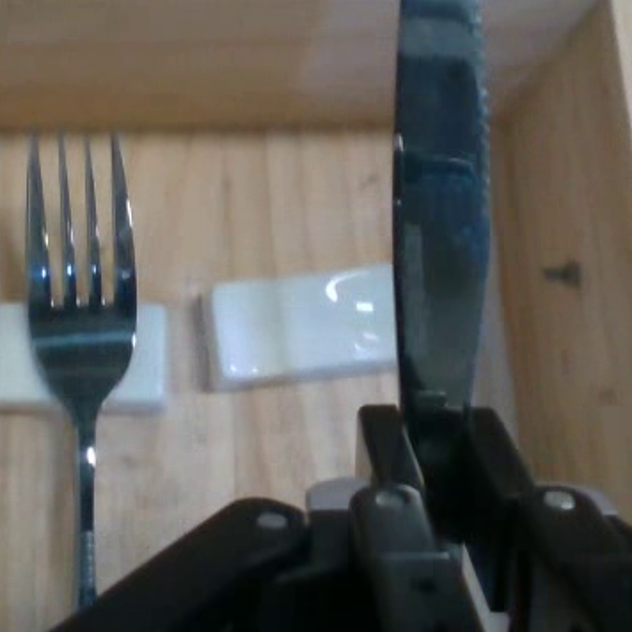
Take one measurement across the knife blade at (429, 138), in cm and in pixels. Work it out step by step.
Actual size ~ 1.5 cm
Opposite edges: (395, 138), (487, 138)
Size in pixels = 487 - 395 = 92 px
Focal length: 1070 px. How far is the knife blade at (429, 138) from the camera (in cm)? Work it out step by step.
Distance from the camera = focal length * actual size / size in pixels = 1070 * 1.5 / 92 = 17.4 cm
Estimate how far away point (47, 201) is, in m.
0.356
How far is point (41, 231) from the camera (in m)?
0.338
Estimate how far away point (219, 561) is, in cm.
12.7
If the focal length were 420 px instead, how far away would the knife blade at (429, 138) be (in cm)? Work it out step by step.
Distance from the camera = focal length * actual size / size in pixels = 420 * 1.5 / 92 = 6.8 cm
